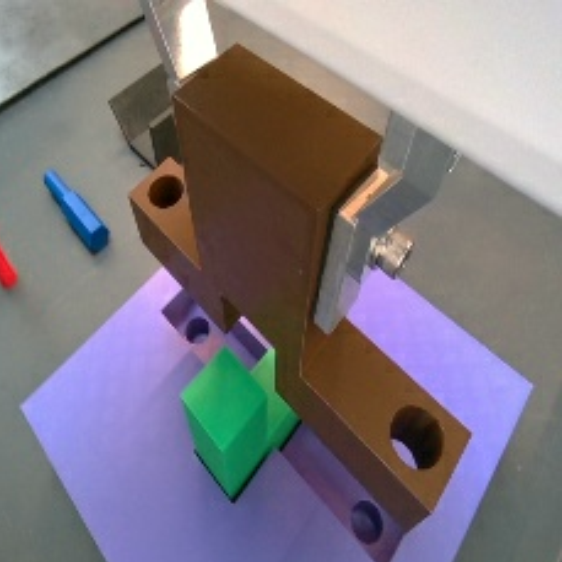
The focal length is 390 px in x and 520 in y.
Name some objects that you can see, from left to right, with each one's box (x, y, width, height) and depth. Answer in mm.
1. green block: [182, 348, 86, 150], 181 mm
2. green block: [253, 348, 46, 104], 227 mm

